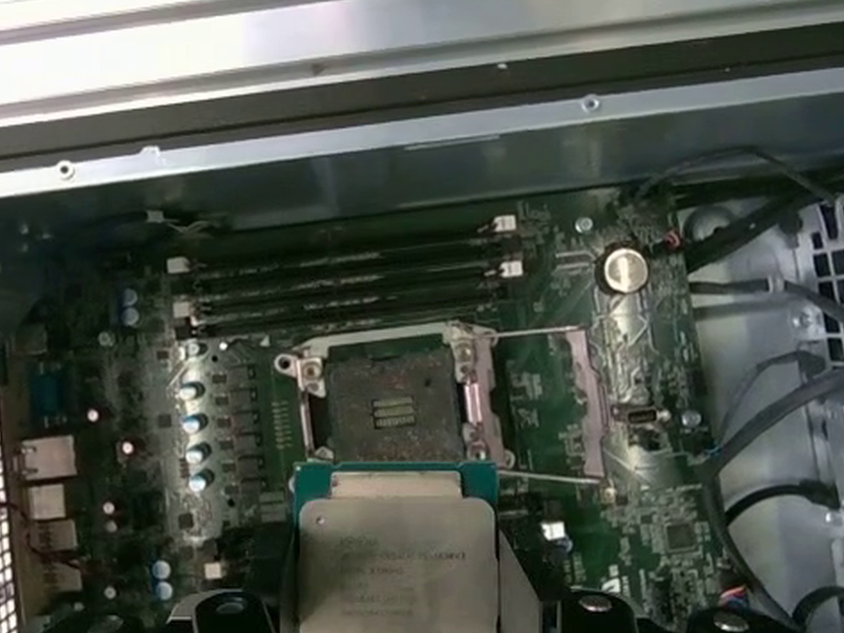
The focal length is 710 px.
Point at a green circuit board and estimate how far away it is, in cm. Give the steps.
Position in the image: (168, 336)
Endpoints: (79, 465), (700, 401)
Span in pixels = √((700 - 79)² + (465 - 401)²) = 624 px
Actual span ≈ 28.2 cm
Depth = focal length × actual span / span in pixels = 710 × 28.2 / 624 = 32.1 cm
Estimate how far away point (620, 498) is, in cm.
32.0
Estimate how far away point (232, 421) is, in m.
0.32
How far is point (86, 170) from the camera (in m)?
0.18
